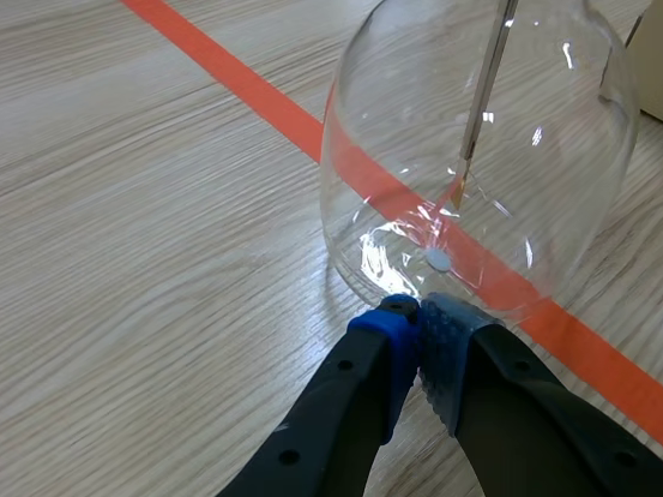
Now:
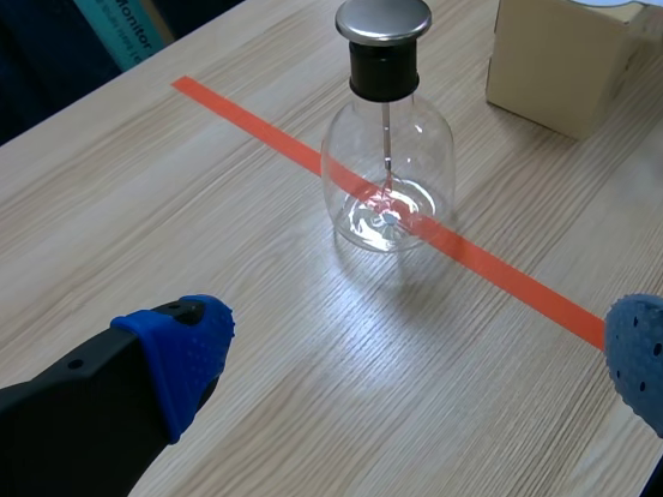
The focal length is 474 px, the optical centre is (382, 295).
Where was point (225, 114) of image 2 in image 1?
[182, 43]
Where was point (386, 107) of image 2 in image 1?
out of view
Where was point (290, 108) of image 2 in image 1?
[289, 52]
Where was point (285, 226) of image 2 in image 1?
[236, 239]
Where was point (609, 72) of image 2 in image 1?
out of view
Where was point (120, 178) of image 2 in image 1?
out of view
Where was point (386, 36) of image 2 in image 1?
out of view
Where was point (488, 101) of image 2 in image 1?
[611, 94]
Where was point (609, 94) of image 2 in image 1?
out of view
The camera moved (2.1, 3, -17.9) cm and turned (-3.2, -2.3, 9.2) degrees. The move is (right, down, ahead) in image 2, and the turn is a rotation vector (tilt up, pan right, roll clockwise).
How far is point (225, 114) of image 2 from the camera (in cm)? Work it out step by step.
Same point in image 1: (182, 43)
Lens distortion: small
Without the rotation = (182, 43) rotated by (3.2, 2.3, -9.2) degrees = (158, 48)
Parallax in x = 158 − 225 = -67 px
Pixels from centre = 158 − 382 = -224 px
Depth = (focal length × move right − pixels from centre × move ahead) / parallax = (474 × 2.1 − (-224) × (-17.9)) / (-67) = (995.4 − 4009.6) / (-67) = -3014.2 / (-67) = 45.0 cm
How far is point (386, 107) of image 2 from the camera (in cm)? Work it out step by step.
Same point in image 1: out of view, so can't triangulate
Depth by eye ≈ 26.7 cm
